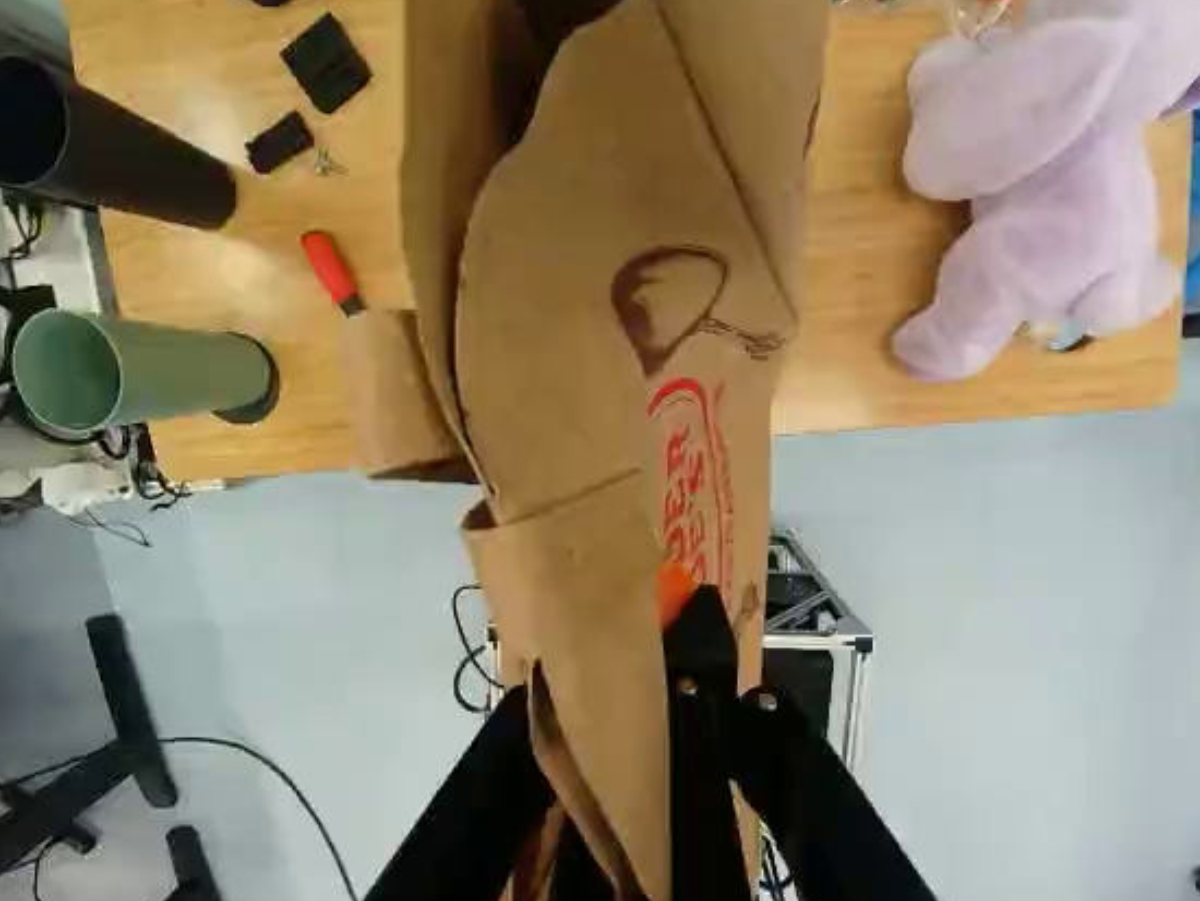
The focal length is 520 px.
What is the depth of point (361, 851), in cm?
148.4
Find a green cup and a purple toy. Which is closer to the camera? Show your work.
Green cup: pixel (88, 371), depth ≈ 40.8 cm
Purple toy: pixel (1033, 110), depth ≈ 33.5 cm
Comparison: 33.5 < 40.8
Answer: purple toy
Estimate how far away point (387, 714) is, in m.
1.41
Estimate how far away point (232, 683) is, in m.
1.41
